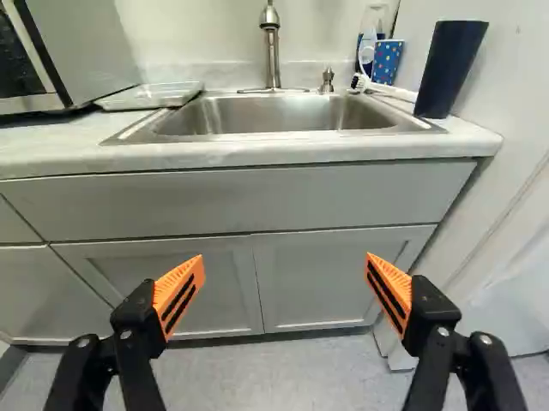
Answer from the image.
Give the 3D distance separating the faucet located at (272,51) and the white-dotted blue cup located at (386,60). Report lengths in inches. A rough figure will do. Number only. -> 14
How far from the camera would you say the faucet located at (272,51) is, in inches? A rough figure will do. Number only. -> 25
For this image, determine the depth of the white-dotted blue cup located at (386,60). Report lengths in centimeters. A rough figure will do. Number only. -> 64
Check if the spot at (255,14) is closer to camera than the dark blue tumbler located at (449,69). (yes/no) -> No
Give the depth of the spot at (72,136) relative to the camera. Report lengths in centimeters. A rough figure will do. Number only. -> 39
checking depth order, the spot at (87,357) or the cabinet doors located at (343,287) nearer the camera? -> spot at (87,357)
